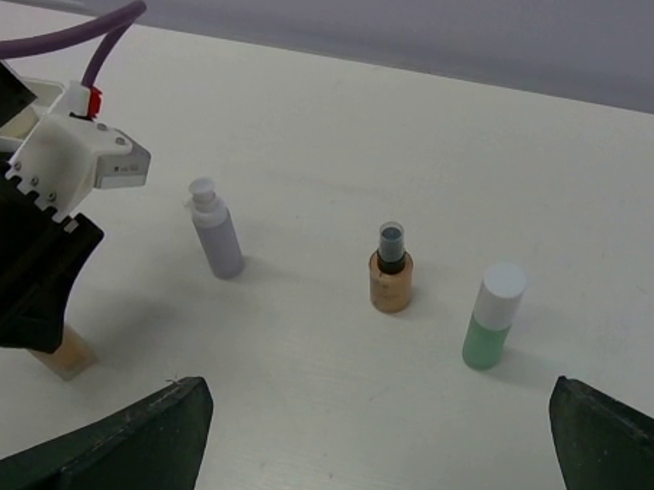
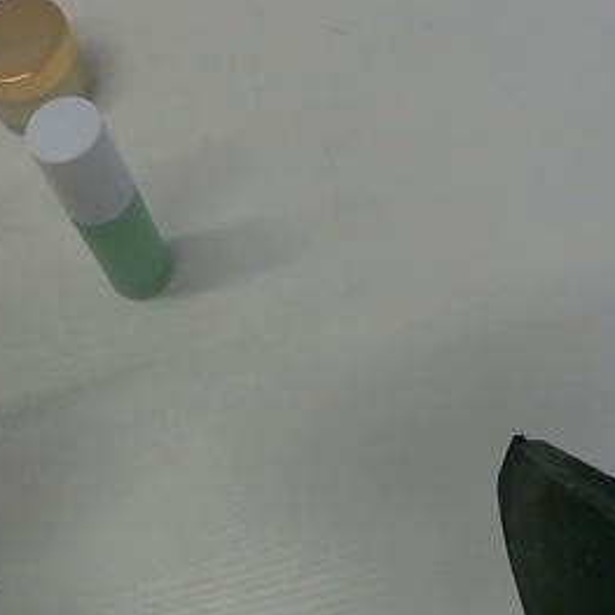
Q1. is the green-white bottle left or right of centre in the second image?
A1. left

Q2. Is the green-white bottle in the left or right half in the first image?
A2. right

